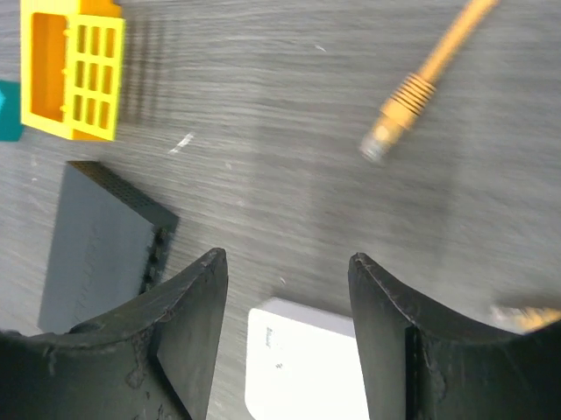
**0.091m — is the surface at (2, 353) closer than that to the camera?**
Yep

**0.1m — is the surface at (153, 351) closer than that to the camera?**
Yep

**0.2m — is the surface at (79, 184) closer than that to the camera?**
Nope

